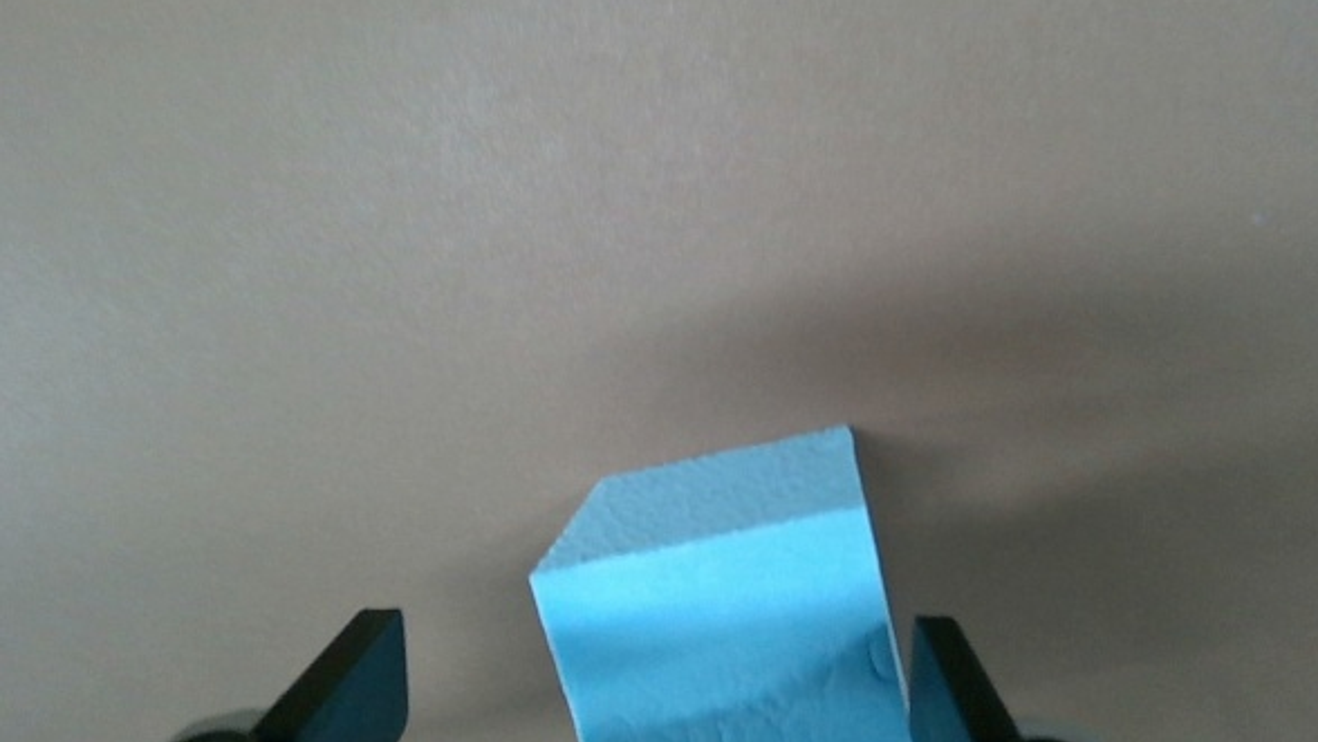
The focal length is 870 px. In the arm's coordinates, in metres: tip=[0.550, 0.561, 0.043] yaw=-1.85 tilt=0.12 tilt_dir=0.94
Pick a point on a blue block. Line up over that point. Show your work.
Blue block: pixel (709, 592)
Going straight down, the gripper lands at: (665, 633)
Offset right in the picture ≈ 0.010 m
Offset up in the picture ≈ 0.014 m
Picture right, in the arm's axes = (cos(yaw), sin(yaw)) = (cos(-1.85), sin(-1.85)) = (-0.276, -0.961)
Picture up, in the arm's axes = (-sin(yaw), cos(yaw)) = (0.961, -0.276)
Move = offset right × picture right + offset up × picture up = 0.010 × (-0.276, -0.961) + 0.014 × (0.961, -0.276) = (0.011, -0.013) m
New position = tip + move = (0.550, 0.561) + (0.011, -0.013) = (0.561, 0.548) m
Length of the move = √(0.011² + (-0.013)²) = 0.017 m
Already lined up (within 0.02 m)? 0.017 < 0.02, so yes
